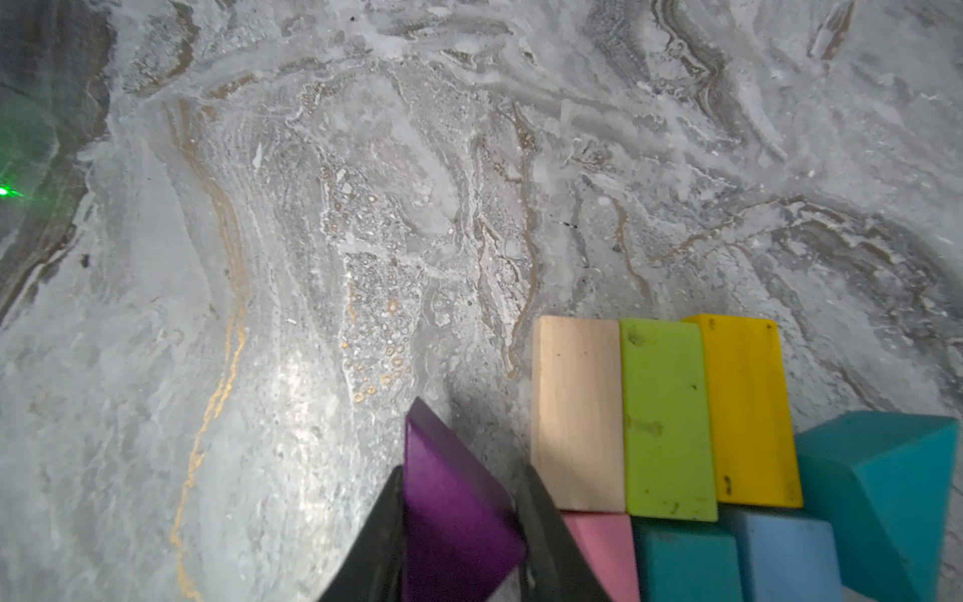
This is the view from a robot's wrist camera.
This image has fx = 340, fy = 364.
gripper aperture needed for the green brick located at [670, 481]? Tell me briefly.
Probably around 3.0 centimetres.

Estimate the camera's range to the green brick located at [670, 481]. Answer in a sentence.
That's 11.2 centimetres.

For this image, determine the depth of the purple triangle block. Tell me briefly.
Close to 8.1 centimetres.

